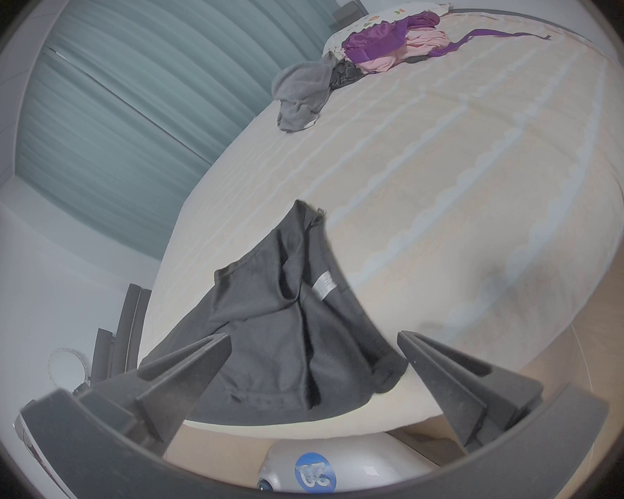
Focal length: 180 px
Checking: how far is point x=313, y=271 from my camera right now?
0.180 meters.
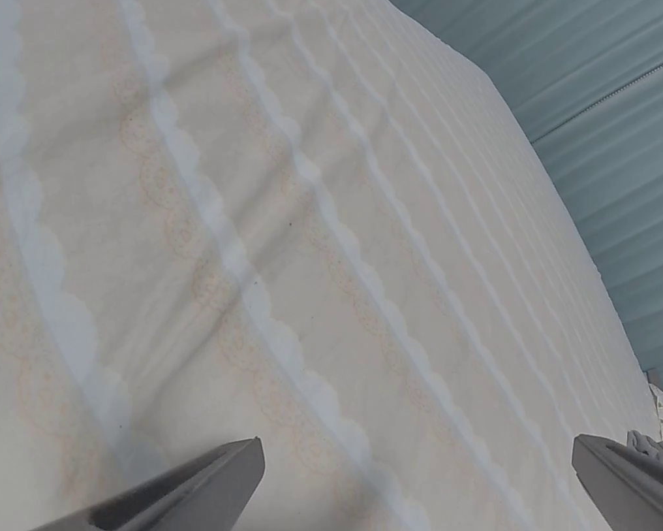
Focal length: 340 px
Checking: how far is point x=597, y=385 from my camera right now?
0.435 meters.
